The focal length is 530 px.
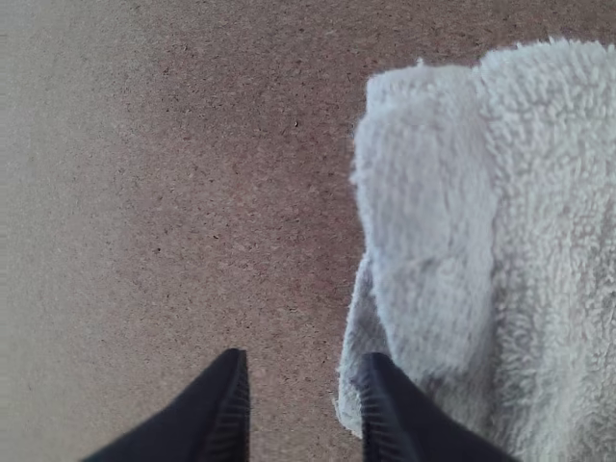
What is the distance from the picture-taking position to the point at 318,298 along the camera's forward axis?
0.478 ft

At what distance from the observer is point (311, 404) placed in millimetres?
148

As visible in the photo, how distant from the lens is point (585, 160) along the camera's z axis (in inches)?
4.24

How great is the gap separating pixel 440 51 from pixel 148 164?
0.341 feet

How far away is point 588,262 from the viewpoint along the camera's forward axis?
0.359 ft

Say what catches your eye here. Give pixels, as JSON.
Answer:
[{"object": "towel", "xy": [423, 192]}]

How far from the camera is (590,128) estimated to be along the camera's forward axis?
0.350ft

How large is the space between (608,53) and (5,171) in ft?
0.857

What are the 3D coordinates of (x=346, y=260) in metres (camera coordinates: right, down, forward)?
(0.008, 0.005, 0.141)

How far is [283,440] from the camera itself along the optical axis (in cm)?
15.3

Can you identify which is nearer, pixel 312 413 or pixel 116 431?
pixel 312 413

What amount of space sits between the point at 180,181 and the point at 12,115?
0.133 meters

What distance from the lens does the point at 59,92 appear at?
201mm

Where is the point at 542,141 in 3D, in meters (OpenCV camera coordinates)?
(0.053, -0.024, 0.111)

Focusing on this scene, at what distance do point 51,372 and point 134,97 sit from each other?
0.128 m

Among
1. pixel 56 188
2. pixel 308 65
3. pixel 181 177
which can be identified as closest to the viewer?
pixel 308 65

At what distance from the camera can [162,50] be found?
171mm

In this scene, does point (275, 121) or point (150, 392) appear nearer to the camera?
point (275, 121)
